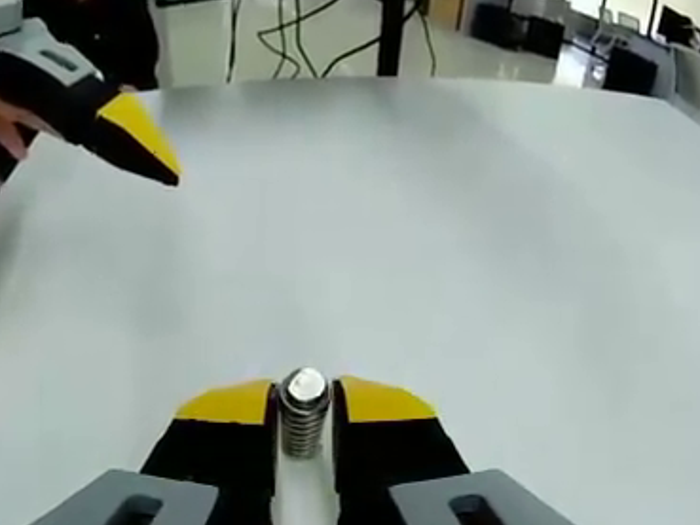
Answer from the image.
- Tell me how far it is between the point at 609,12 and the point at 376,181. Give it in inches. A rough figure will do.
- 226 in
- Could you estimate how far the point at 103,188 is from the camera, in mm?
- 261 mm
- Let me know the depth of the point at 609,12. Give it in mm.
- 3690 mm
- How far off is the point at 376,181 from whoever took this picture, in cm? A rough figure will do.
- 30 cm
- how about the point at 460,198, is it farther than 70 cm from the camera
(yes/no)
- no
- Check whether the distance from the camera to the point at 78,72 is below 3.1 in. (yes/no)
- no
